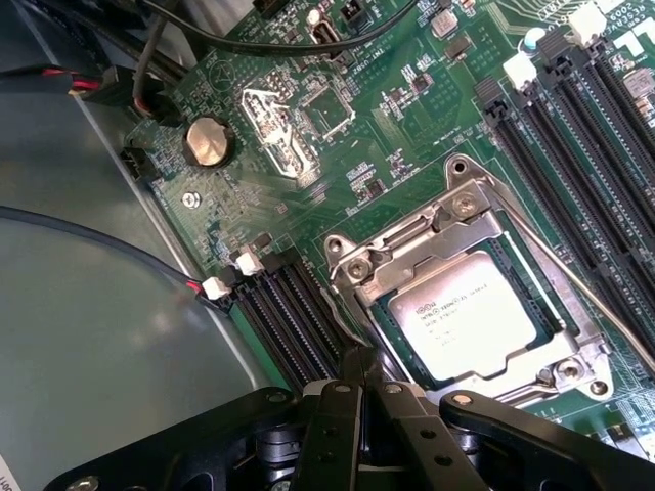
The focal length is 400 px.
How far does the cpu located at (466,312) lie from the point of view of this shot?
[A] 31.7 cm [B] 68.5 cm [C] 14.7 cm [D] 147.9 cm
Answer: [C] 14.7 cm
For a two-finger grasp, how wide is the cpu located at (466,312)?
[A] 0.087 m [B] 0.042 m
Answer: [B] 0.042 m
